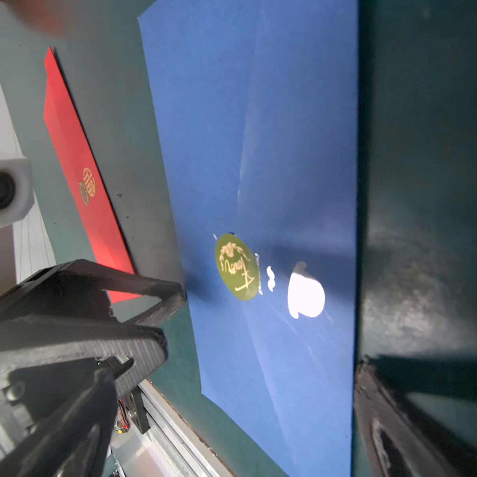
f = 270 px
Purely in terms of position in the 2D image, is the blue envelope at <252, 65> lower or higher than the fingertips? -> Higher
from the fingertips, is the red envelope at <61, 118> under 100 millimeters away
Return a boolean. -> False
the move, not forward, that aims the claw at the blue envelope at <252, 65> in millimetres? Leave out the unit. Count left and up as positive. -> -7, +95
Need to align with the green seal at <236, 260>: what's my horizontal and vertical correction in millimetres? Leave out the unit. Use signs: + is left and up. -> -2, +20
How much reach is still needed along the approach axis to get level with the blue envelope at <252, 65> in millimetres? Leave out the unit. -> 48
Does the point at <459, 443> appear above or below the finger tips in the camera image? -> Below
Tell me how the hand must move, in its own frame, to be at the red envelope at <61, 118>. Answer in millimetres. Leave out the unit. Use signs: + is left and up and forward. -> +171, +66, +221
